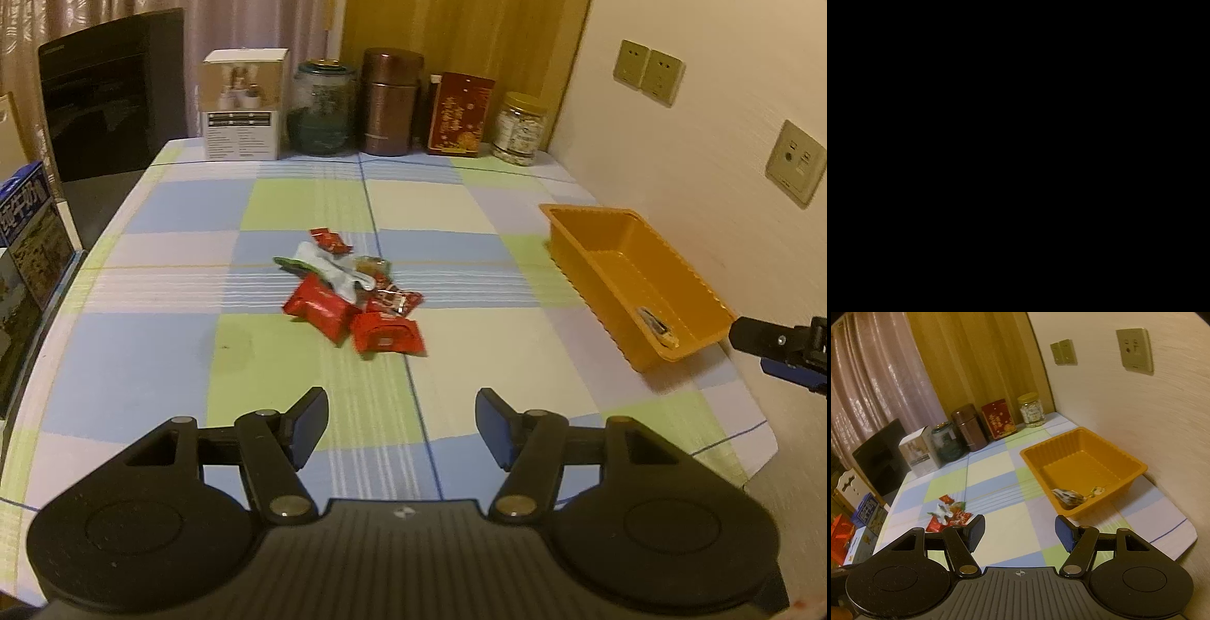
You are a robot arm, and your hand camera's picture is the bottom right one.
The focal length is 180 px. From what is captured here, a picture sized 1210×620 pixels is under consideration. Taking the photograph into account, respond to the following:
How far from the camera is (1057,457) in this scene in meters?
0.517

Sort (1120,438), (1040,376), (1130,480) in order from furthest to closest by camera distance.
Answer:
(1040,376) → (1120,438) → (1130,480)

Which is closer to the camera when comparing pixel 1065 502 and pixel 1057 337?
pixel 1065 502

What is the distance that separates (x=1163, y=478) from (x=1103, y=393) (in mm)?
272

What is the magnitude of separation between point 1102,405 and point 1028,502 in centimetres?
33.8

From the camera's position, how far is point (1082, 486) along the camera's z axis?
41.2 cm

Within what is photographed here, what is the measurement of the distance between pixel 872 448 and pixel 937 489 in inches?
24.64

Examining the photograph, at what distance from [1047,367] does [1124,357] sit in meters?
0.499

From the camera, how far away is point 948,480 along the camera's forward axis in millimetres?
639

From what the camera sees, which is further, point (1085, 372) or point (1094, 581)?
point (1085, 372)

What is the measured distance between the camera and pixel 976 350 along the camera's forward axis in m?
0.611

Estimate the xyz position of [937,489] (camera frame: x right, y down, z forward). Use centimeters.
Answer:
(-30.6, 5.2, 61.0)

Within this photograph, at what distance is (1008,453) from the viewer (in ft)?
2.139

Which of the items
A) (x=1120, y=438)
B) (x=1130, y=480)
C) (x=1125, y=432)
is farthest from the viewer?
(x=1120, y=438)

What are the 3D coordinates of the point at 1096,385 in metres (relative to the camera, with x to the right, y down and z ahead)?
(0.215, -0.253, 0.418)

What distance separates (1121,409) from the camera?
1.194ft

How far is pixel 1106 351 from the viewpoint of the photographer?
30.2 cm

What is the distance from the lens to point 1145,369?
221mm

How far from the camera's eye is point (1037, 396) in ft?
2.306

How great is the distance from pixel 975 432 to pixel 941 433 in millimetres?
148

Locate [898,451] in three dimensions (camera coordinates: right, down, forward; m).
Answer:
(-0.729, -0.146, 0.878)

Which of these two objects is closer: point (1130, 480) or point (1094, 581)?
point (1094, 581)

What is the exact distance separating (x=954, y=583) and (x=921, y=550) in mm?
24
